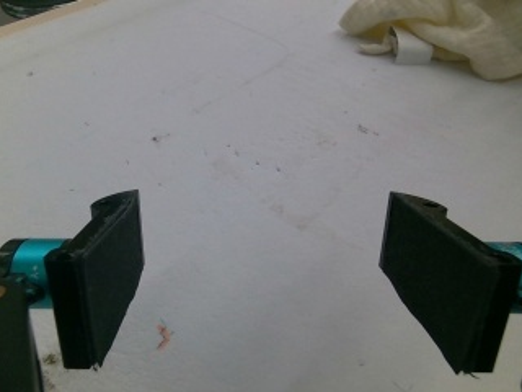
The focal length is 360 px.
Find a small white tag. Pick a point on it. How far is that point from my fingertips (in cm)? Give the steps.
Where the fingertips would meet: pixel (258, 219), depth ≈ 11.4 cm
Small white tag: pixel (411, 49), depth ≈ 30.5 cm
Ahead = object depth - fingertip depth = 30.5 - 11.4 = 19.1 cm
Right of the fingertips ≈ 14.9 cm
Down from the fingertips ≈ -13.4 cm
Distance = sqrt(ahead^2 + right^2 + down^2) = sqrt(19.1^2 + 14.9^2 + (-13.4)^2) = 27.7 cm
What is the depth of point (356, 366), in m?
0.151
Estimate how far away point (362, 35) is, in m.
0.341
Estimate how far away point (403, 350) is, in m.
0.155
